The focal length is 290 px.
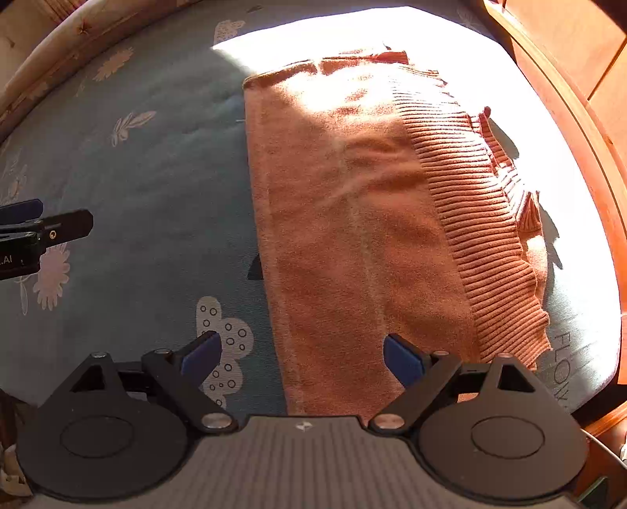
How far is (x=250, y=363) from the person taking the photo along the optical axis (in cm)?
28.4

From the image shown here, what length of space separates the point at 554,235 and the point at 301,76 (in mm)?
381

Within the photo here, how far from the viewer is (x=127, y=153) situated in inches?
15.60

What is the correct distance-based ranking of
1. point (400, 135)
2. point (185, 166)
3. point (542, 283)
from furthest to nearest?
point (185, 166), point (400, 135), point (542, 283)

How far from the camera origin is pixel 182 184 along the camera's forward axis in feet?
1.153

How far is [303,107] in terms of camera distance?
12.85 inches

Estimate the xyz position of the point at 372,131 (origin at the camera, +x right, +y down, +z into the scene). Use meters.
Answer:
(0.074, -0.154, 0.294)

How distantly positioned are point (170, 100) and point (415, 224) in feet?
1.458

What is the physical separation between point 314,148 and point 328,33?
0.928 ft

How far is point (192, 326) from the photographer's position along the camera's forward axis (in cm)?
30.3

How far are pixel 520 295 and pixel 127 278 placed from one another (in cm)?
45.3

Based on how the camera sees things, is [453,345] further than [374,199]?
No

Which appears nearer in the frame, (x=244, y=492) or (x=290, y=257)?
(x=244, y=492)

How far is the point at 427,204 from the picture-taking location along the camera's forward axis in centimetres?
26.3

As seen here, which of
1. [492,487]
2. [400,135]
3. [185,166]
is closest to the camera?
[492,487]

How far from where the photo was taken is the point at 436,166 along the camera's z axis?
0.269 m

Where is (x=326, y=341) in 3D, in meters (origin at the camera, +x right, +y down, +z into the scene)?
(0.019, 0.066, 0.265)

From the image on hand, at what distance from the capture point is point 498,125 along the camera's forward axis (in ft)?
0.950

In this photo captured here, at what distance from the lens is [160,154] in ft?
1.229

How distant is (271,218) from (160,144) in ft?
0.810

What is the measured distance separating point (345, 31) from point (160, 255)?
0.463 meters

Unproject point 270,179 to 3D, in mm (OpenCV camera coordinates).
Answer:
(-38, -100, 313)

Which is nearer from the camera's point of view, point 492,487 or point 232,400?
point 492,487
